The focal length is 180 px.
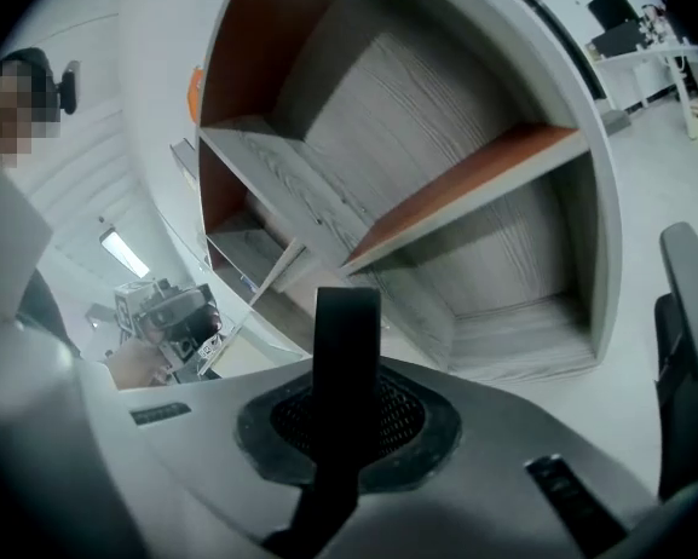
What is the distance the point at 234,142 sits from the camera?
0.598ft

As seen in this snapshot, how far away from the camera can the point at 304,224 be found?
212 mm

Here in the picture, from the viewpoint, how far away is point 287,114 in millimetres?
223

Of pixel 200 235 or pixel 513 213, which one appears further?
pixel 200 235

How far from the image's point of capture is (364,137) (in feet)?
0.68

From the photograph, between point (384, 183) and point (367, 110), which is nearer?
point (367, 110)

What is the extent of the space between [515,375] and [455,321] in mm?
180

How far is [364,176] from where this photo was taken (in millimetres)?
252

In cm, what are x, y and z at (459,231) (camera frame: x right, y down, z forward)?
(16.6, -7.1, 24.2)

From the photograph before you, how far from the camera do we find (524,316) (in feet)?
0.79

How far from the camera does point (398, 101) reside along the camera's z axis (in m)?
0.15

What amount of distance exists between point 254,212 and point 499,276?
1.924 feet

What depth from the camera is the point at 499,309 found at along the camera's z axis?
296 mm

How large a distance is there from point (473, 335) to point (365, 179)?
1.140 feet

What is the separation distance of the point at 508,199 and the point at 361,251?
0.669 feet

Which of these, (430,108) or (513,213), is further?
(513,213)

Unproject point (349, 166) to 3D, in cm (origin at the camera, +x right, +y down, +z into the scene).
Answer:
(-0.1, -17.3, 25.1)

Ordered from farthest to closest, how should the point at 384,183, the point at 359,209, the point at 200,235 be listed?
the point at 200,235, the point at 359,209, the point at 384,183

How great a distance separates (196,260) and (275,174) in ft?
6.01

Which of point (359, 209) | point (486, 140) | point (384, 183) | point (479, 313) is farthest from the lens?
point (479, 313)

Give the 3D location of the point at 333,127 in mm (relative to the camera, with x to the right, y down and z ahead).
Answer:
(-25, -219, 215)

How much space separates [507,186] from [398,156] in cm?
16.9

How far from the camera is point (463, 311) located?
1.158 feet
